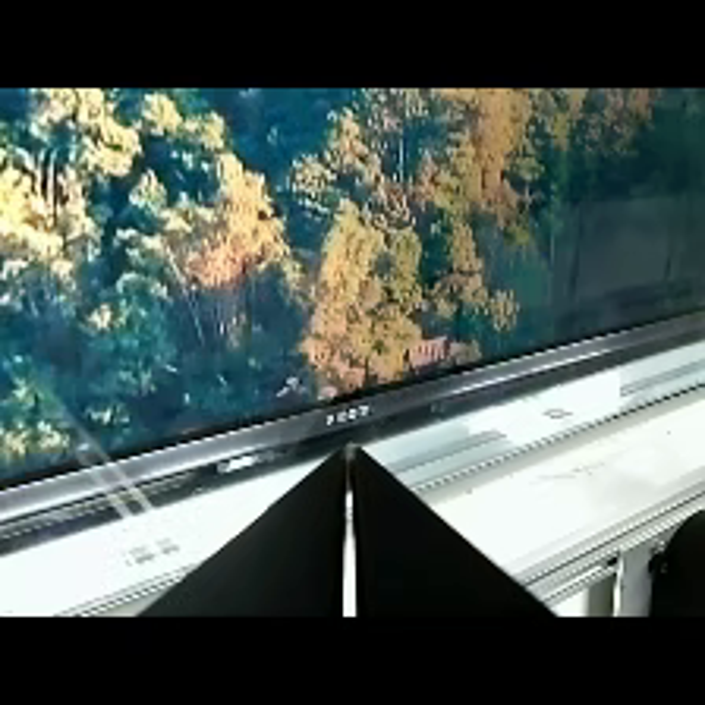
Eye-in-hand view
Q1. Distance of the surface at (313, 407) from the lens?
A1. 34.8cm

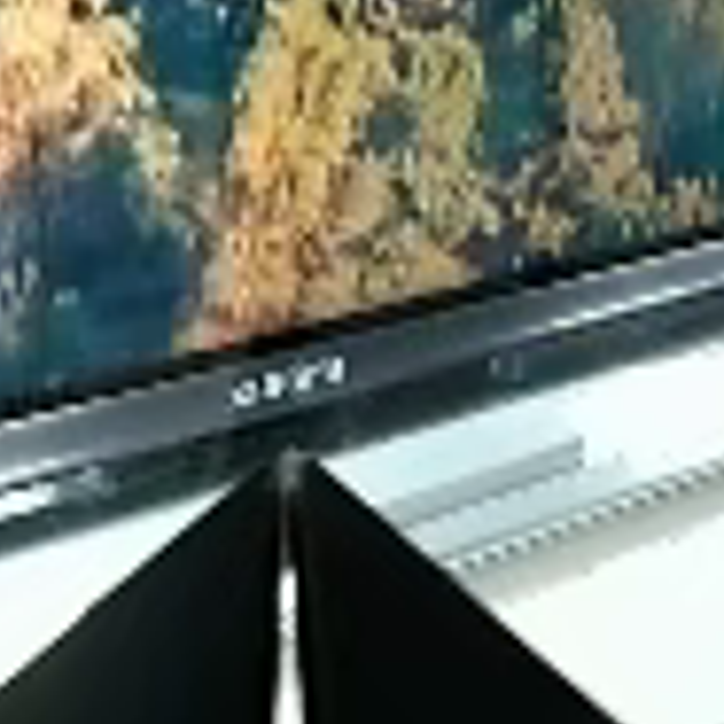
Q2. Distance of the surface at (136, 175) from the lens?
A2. 32.6cm

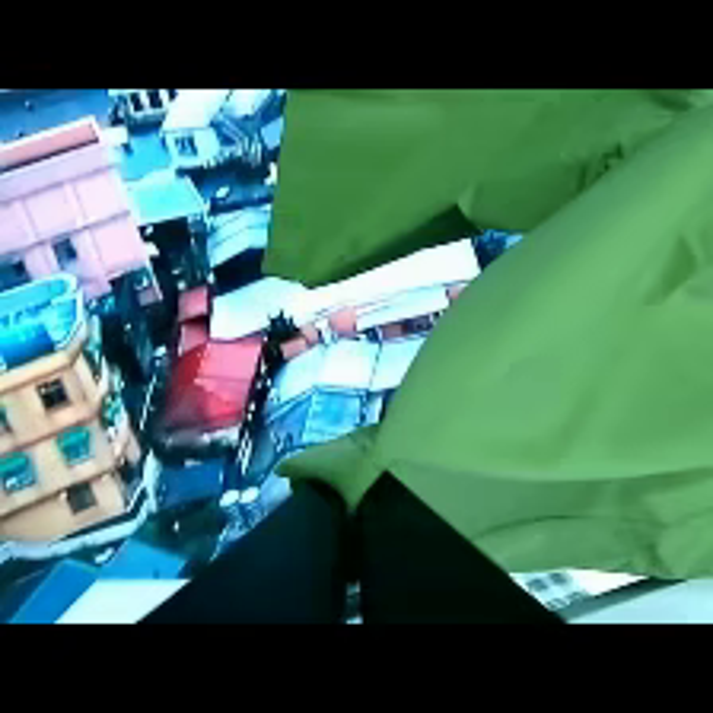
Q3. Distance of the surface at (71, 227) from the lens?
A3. 38.8cm

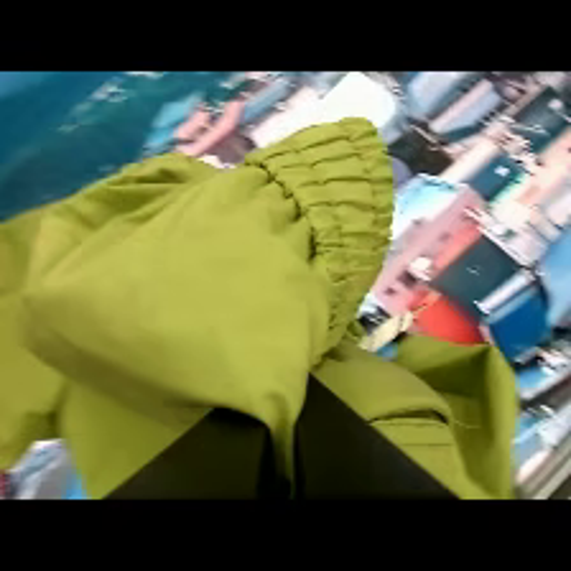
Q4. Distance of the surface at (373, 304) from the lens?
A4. 42.9cm

